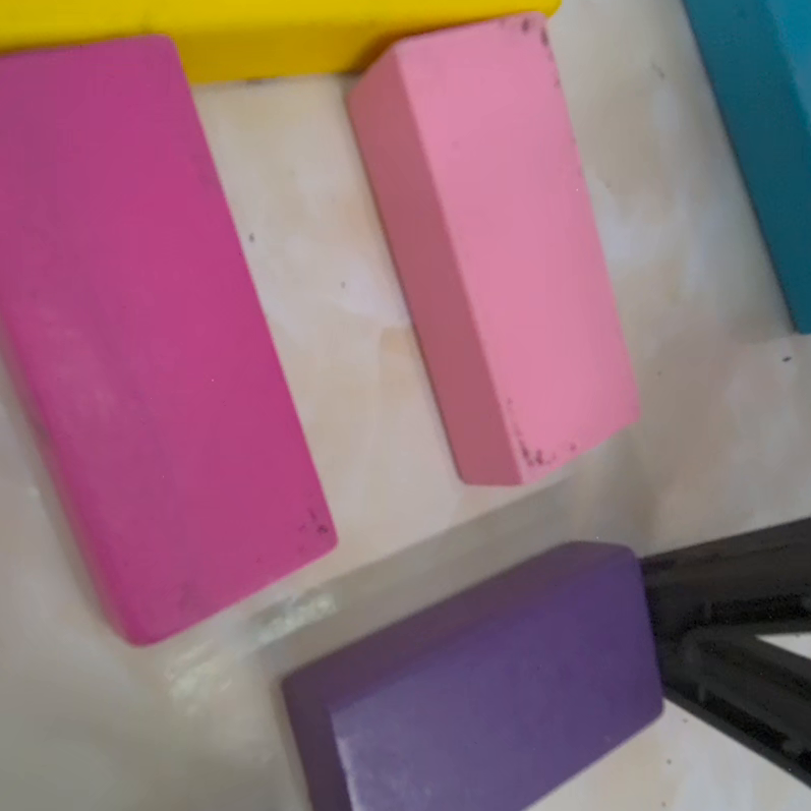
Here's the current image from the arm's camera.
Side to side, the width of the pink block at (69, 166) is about 3 centimetres.
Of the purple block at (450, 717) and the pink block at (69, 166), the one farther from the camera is the purple block.
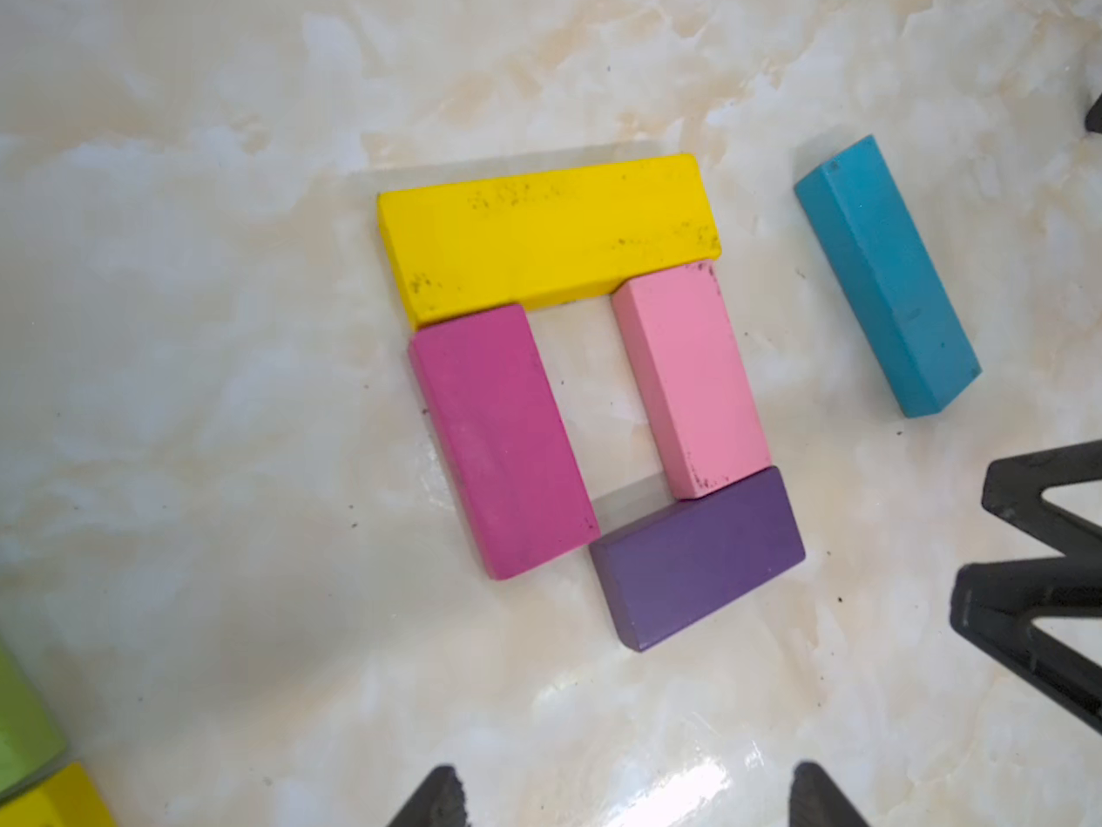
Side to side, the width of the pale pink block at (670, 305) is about 3 centimetres.
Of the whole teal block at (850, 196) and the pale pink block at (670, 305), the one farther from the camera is the whole teal block.
